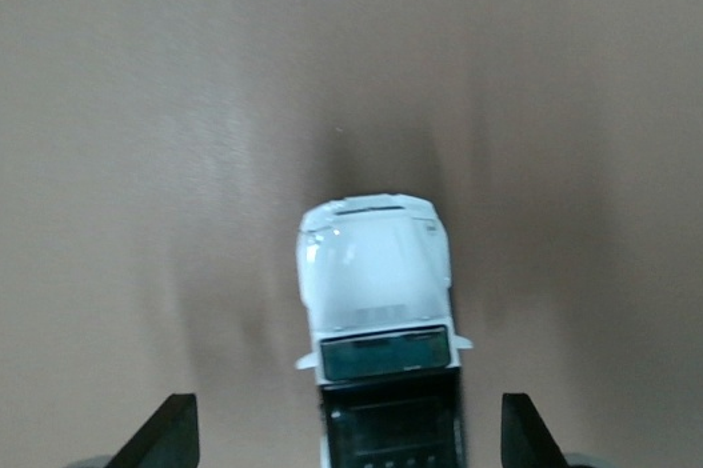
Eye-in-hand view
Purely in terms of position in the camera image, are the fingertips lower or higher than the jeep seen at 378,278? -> In the camera image, the fingertips appear lower than the jeep seen at 378,278.
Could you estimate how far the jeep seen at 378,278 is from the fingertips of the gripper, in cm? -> It's 4.1 centimetres.
